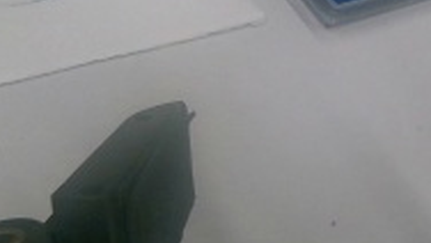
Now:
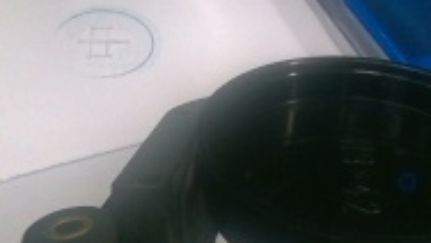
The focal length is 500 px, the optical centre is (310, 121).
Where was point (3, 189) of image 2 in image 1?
out of view
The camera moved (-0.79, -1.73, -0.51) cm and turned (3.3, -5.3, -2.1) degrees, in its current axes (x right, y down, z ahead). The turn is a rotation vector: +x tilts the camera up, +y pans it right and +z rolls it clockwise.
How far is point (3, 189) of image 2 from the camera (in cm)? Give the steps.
Match in image 1: out of view, so can't triangulate
Depth ≈ 15.7 cm
